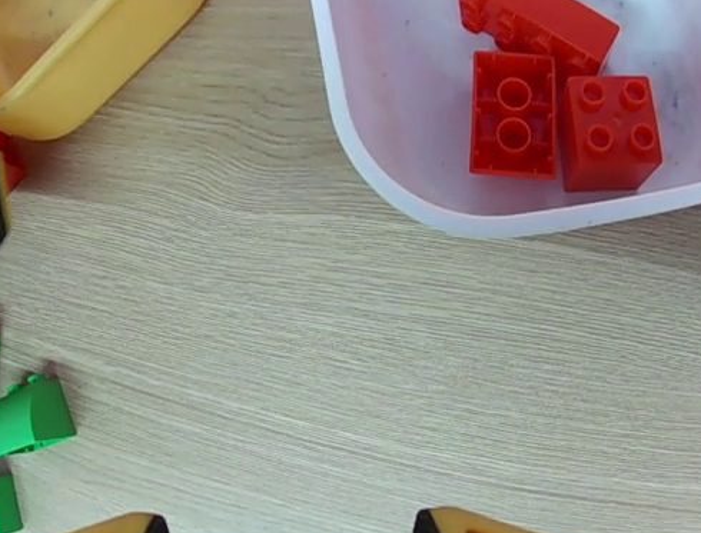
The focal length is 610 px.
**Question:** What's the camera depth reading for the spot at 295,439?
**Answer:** 23.5 centimetres or so.

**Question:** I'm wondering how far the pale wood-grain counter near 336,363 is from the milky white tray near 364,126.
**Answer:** I'd say 9.6 centimetres.

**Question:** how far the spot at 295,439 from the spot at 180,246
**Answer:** Around 9.6 centimetres, point to point.

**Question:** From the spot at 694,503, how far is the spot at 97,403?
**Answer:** The distance is about 26.6 centimetres.

